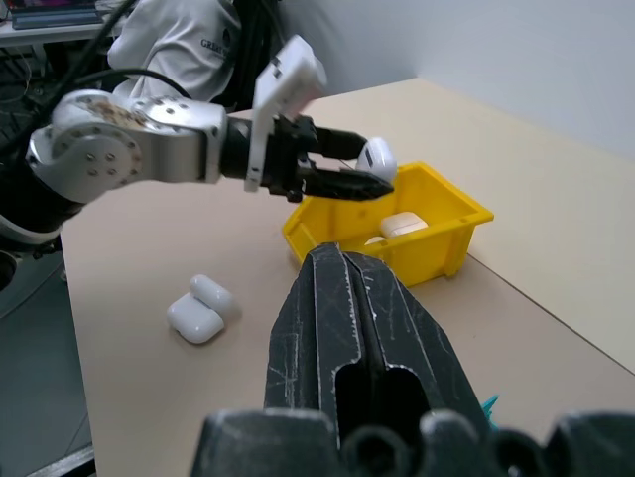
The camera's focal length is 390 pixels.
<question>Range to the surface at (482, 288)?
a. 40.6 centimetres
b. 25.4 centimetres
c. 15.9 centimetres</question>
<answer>a</answer>
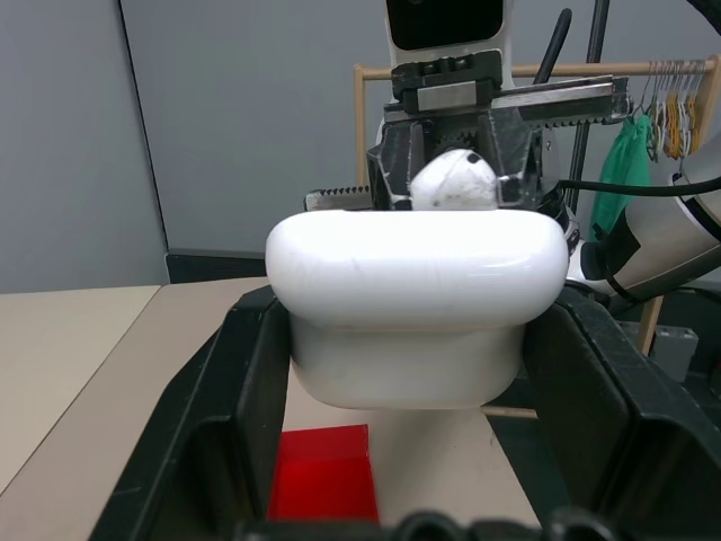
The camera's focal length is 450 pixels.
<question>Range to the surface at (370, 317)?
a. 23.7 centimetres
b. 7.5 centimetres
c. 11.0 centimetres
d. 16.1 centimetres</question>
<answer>b</answer>
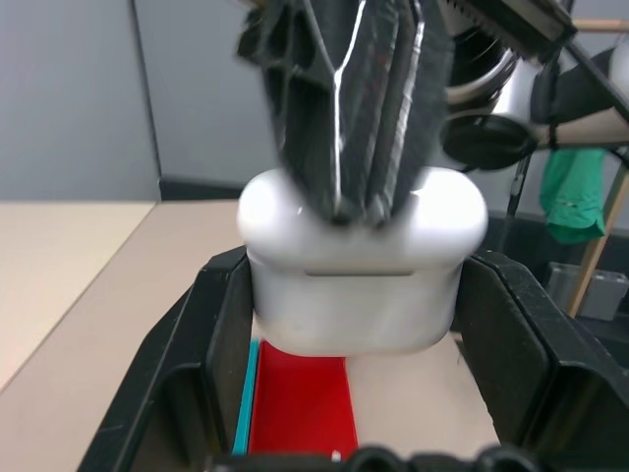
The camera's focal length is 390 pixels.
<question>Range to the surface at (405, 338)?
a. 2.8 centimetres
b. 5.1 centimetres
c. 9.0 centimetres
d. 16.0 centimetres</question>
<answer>c</answer>
